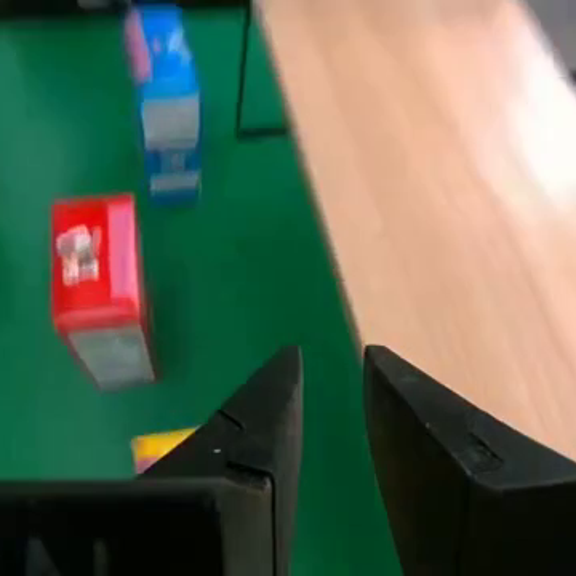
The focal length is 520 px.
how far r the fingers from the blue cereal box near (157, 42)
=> About 301 mm.
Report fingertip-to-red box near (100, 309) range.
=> About 181 mm.
